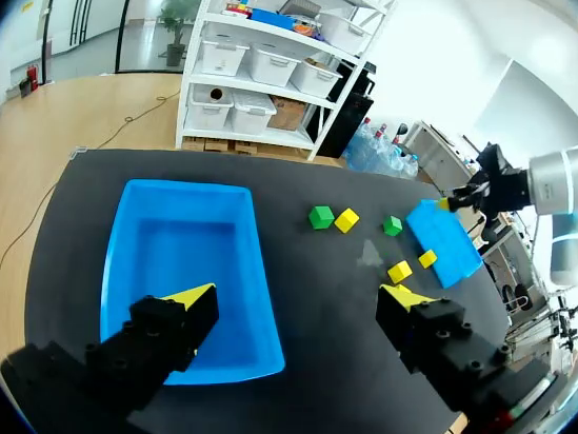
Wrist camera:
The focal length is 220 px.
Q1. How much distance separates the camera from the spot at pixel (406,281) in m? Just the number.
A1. 0.39

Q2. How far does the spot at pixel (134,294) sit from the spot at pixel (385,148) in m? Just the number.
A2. 2.00

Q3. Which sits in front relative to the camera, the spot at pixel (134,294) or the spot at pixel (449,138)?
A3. spot at pixel (134,294)

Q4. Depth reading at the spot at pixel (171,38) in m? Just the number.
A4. 1.69

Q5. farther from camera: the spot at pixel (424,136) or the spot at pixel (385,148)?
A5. spot at pixel (424,136)

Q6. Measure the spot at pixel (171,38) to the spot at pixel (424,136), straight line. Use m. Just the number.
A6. 3.56

